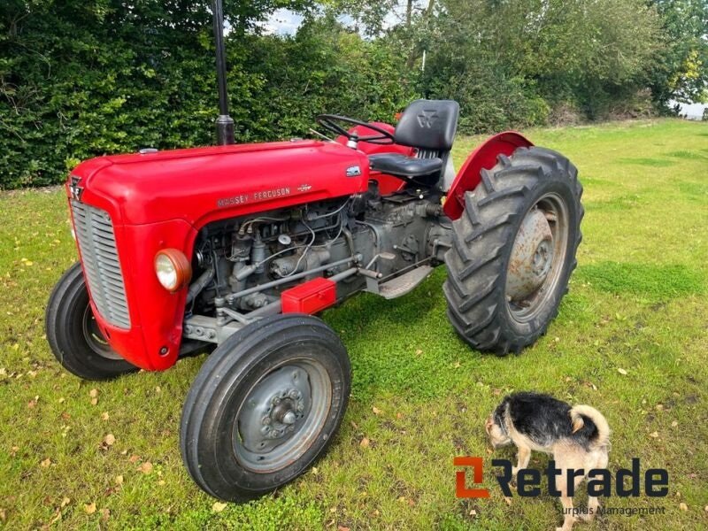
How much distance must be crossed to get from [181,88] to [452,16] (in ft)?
34.9

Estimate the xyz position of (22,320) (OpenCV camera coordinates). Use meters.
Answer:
(-2.31, 0.38, 3.50)

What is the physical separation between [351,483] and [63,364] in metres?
1.70

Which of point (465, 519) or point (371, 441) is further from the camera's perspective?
point (371, 441)

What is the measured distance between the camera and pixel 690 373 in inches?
117

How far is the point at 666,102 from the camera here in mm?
26797

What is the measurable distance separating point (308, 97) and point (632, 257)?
6.82 meters

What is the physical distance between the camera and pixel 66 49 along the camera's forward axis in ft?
23.0

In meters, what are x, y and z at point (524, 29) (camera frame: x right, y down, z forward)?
(5.92, -8.19, 17.47)

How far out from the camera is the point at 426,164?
135 inches

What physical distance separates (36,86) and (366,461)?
23.3 feet

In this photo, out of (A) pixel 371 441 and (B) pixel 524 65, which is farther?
(B) pixel 524 65

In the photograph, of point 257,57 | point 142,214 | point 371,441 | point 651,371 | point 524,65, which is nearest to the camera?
point 142,214

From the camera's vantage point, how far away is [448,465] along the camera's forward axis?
2305 millimetres

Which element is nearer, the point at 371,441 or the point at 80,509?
the point at 80,509

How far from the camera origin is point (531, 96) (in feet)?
57.1

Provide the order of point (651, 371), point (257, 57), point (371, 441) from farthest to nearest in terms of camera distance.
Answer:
point (257, 57), point (651, 371), point (371, 441)

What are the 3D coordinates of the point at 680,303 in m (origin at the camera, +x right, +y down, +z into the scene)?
(2.50, 0.30, 3.86)

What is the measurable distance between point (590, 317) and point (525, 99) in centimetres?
1482

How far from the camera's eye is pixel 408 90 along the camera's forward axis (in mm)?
12789

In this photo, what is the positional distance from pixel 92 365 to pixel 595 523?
258cm

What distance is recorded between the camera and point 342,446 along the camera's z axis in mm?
2412

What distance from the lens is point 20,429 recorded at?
2494mm
